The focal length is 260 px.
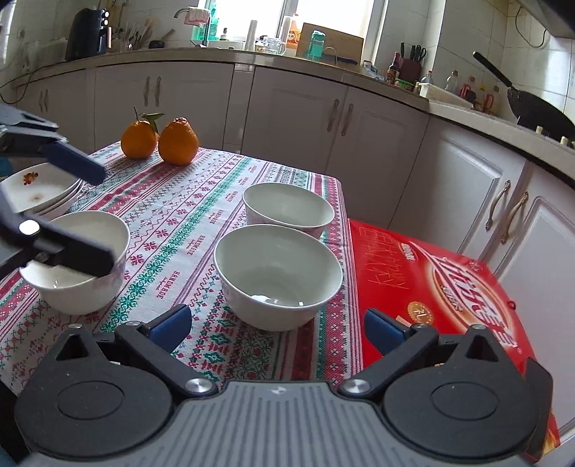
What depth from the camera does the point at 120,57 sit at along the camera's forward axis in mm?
828

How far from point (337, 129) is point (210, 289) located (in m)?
0.967

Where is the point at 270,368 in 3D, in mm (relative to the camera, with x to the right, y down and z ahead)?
(-6, 94, 192)

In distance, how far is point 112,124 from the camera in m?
1.037

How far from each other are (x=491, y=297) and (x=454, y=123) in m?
0.693

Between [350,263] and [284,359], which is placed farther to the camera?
[350,263]

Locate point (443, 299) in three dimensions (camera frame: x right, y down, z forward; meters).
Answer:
(0.230, 0.074, 0.317)

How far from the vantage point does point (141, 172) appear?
0.428m

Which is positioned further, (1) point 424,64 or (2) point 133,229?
(1) point 424,64

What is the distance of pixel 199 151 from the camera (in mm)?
558

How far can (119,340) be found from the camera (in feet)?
0.243

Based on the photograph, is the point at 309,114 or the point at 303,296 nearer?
the point at 303,296

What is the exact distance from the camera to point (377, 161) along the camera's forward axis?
1.056 m

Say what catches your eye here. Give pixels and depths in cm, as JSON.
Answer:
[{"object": "red carton", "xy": [431, 280], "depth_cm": 34.6}]

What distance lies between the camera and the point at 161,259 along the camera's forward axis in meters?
0.266

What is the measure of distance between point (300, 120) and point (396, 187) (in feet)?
1.699

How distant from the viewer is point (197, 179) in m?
0.441

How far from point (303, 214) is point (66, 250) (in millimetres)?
289
